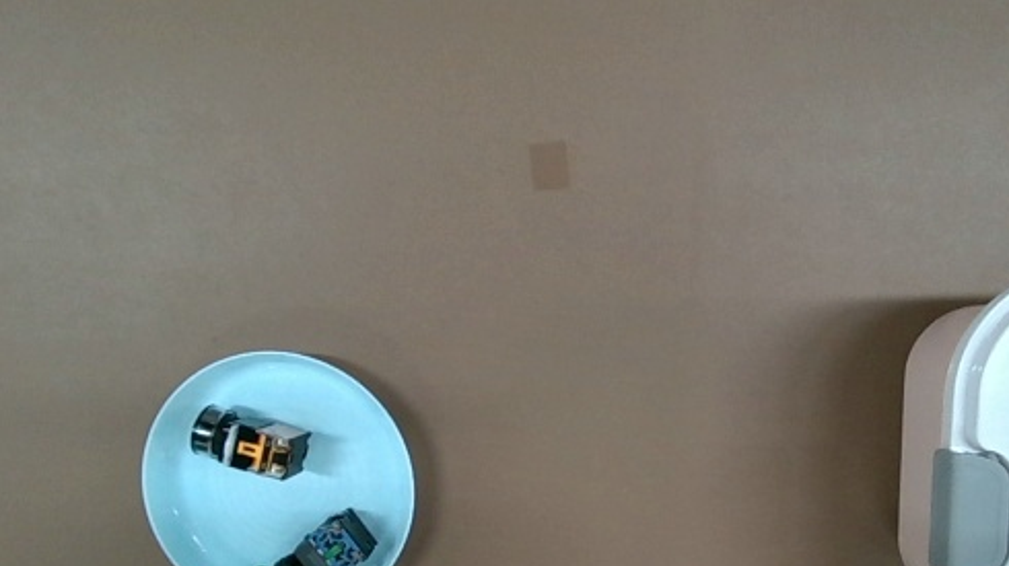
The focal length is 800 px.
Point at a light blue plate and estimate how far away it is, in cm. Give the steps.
Position in the image: (227, 521)
Edges: (143, 485), (412, 485)
Span in pixels = 412 - 143 = 269 px
Real span ~ 18.1 cm
Distance from the camera = focal length * real span / span in pixels = 800 * 18.1 / 269 = 53.8 cm
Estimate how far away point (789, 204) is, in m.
0.512
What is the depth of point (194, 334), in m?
0.536
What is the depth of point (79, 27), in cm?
50.7
